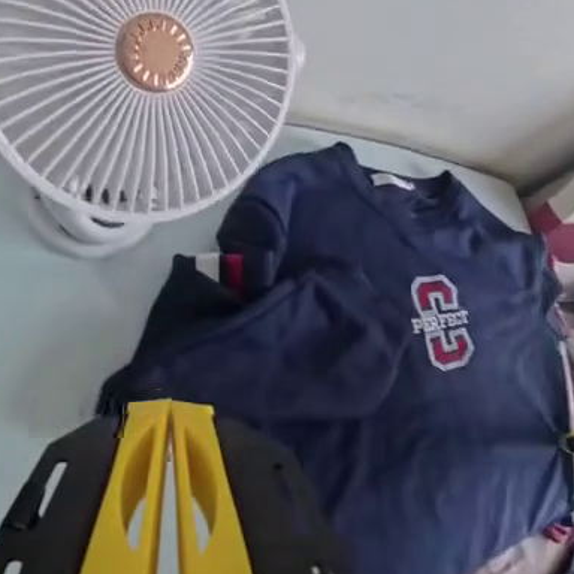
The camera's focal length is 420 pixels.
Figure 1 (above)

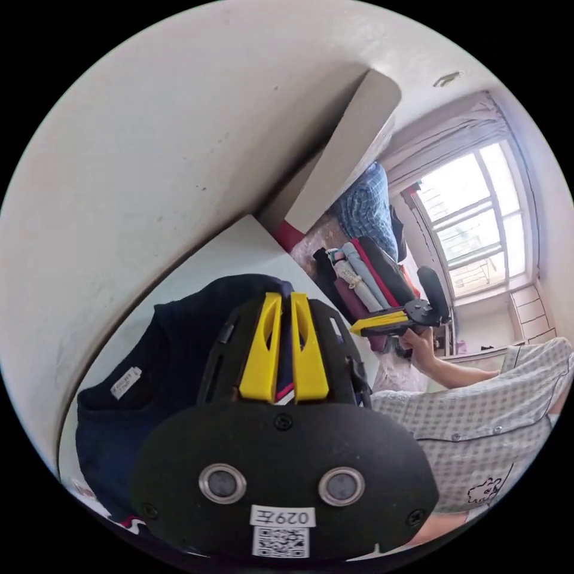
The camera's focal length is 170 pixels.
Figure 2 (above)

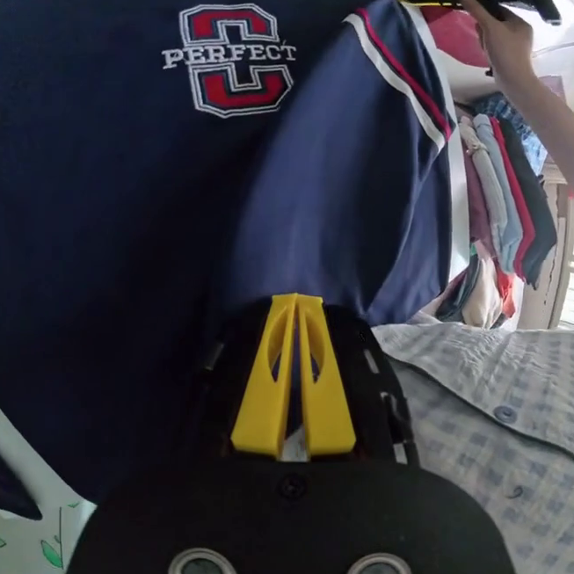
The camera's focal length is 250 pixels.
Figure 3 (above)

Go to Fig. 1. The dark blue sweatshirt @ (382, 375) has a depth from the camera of 49 cm.
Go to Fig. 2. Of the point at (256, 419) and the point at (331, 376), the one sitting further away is the point at (331, 376).
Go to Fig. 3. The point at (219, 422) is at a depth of 6 cm.
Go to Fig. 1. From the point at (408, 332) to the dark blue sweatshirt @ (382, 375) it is 8 cm.
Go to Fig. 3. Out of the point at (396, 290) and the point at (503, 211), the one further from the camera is the point at (503, 211).
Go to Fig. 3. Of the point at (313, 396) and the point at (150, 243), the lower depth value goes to the point at (313, 396).
